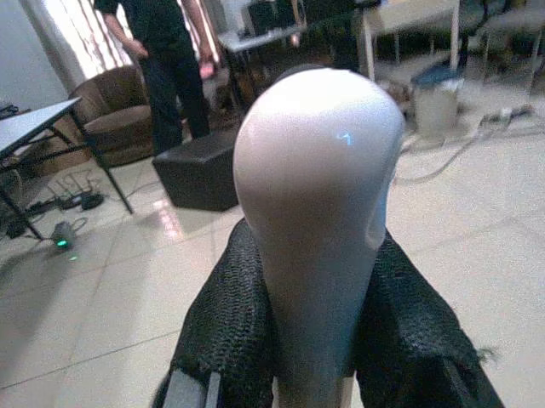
Estimate the distance between the camera and pixel column 248, row 282. Report lengths in mm. Just the number. -> 63
What's the distance from my viewpoint to pixel column 278, row 274 (mm)? Just the number. -> 57
What's the z-distance of pixel column 265, row 308 from the camera (mm)? Just the number. -> 62
Calculate the distance from pixel column 341, row 384 to pixel column 257, row 276. Report lengths in mm. Just the number. -> 34
